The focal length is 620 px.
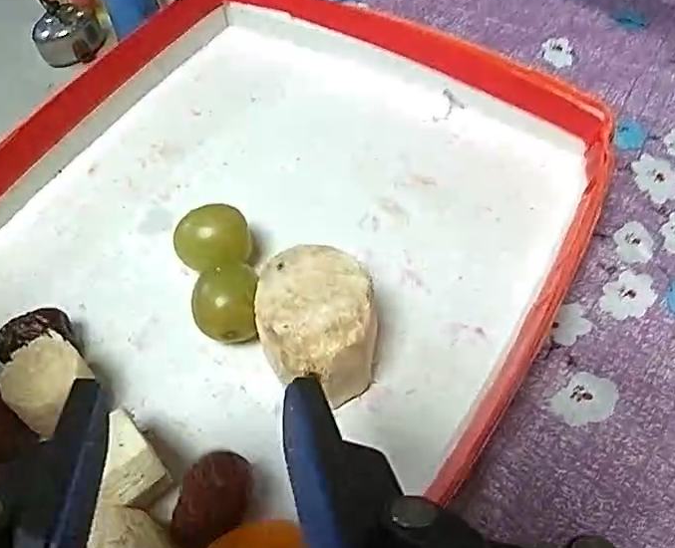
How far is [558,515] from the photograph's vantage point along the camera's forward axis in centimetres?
15.9

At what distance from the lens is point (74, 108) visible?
9.33 inches

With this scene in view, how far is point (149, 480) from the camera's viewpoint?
0.488 feet

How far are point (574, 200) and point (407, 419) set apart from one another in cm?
10.6

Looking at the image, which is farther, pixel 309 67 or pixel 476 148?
pixel 309 67

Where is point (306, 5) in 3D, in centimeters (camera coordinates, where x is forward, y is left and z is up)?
(26.3, 1.0, 12.2)

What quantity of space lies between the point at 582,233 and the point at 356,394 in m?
0.086

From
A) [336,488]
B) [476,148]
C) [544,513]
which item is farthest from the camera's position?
[476,148]

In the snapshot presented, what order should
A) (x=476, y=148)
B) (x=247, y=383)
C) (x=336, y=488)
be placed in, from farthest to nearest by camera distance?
1. (x=476, y=148)
2. (x=247, y=383)
3. (x=336, y=488)

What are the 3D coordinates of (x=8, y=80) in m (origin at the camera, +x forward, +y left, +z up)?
(1.736, 1.060, 0.645)

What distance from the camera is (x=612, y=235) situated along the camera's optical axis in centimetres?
21.4

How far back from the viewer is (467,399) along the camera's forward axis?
18.0cm

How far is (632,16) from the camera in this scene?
301 millimetres

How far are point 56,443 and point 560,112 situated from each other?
0.209m

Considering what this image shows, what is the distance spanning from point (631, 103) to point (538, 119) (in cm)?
6.6

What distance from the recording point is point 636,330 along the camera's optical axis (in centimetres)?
19.2

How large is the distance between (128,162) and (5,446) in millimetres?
131

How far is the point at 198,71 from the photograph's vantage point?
274 millimetres

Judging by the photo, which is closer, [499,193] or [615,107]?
[499,193]

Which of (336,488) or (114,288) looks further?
(114,288)

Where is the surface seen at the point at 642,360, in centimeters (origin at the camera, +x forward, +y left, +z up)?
(18.6, -10.3, -2.9)

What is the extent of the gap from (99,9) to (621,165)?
1.904m

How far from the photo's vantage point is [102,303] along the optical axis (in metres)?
0.202
